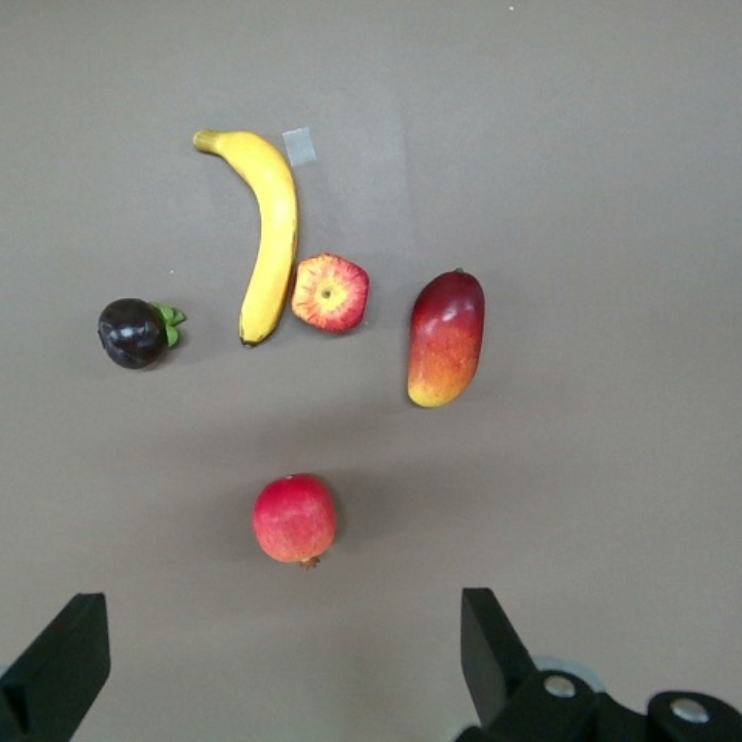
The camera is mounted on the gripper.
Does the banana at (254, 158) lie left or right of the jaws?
left
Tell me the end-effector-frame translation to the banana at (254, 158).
Left 0.051 metres / up 0.217 metres / forward 0.362 metres.
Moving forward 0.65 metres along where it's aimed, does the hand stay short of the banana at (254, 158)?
No.
